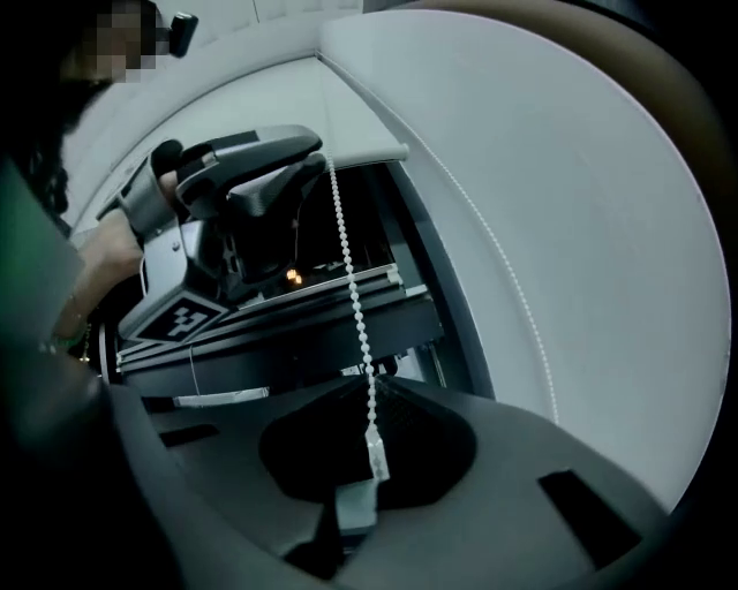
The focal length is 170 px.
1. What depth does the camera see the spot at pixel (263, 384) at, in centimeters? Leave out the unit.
22
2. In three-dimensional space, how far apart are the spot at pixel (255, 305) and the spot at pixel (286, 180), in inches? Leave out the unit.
8
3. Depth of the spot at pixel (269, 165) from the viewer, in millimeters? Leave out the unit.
94
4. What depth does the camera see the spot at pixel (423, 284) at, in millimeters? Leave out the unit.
249
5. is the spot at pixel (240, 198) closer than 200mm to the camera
Yes
